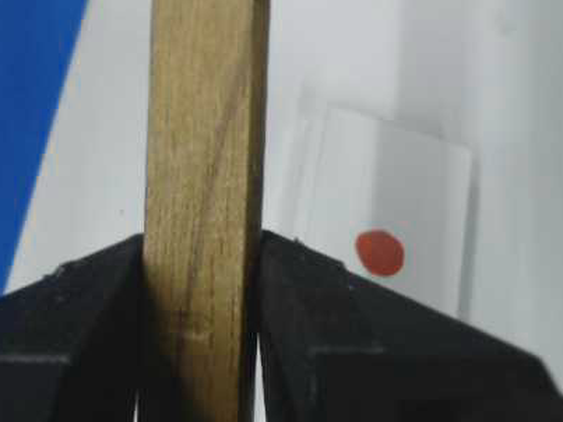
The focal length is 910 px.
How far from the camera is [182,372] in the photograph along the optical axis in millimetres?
126

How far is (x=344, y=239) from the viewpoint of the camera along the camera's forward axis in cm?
29.2

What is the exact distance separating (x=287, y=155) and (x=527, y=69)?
0.110 meters

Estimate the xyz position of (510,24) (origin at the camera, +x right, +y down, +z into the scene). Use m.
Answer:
(0.089, -0.073, 0.364)

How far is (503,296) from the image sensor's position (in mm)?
323

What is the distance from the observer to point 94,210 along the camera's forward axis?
0.937 feet

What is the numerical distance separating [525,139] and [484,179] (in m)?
0.027

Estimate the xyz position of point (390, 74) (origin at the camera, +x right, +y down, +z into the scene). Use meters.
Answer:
(0.040, -0.050, 0.338)

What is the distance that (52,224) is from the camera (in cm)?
28.0

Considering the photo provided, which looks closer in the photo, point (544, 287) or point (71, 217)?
point (71, 217)

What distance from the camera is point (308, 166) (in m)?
0.304

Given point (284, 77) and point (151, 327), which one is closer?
point (151, 327)

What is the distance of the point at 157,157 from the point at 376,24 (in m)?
0.232

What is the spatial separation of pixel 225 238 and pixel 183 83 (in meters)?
0.023

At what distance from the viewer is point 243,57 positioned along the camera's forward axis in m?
0.125

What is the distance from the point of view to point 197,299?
126mm

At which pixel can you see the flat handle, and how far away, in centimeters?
(200, 73), 12.6 centimeters

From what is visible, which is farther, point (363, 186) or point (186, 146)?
point (363, 186)
